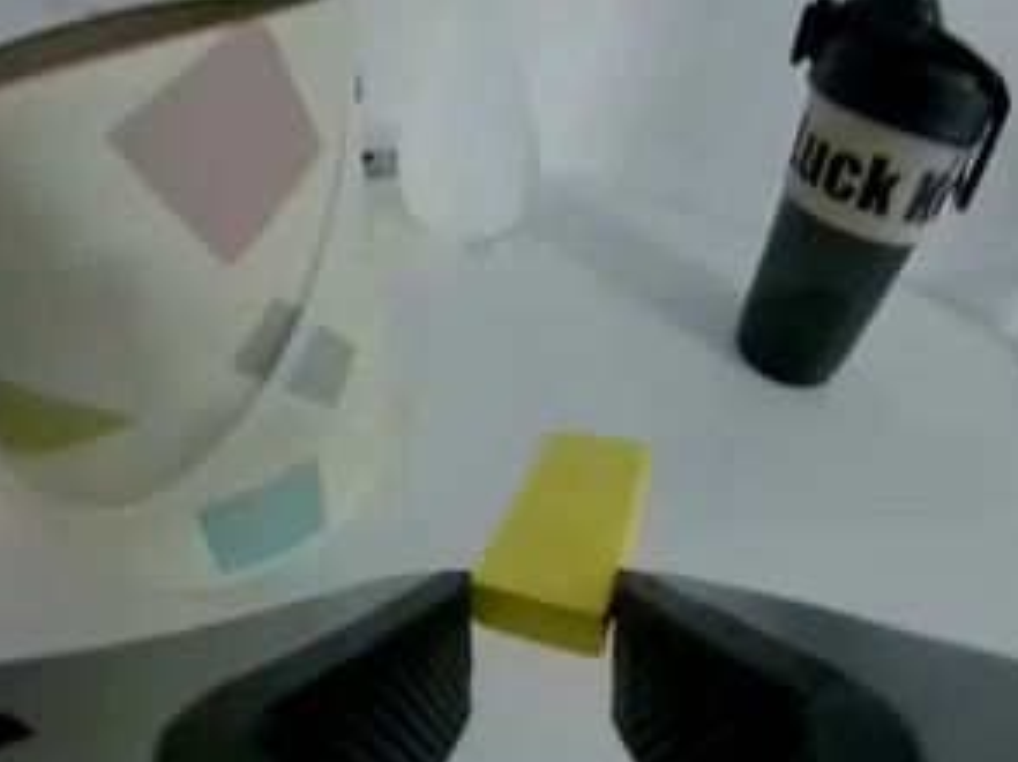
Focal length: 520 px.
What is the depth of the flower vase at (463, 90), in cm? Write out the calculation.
Actual size ~ 7.5 cm
Endpoints: (417, 90), (528, 90)
Size in pixels = 528 - 417 = 111 px
Distance = focal length * actual size / size in pixels = 520 * 7.5 / 111 = 35.1 cm
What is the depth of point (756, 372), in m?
0.302
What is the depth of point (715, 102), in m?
0.396
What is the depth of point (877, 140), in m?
0.197
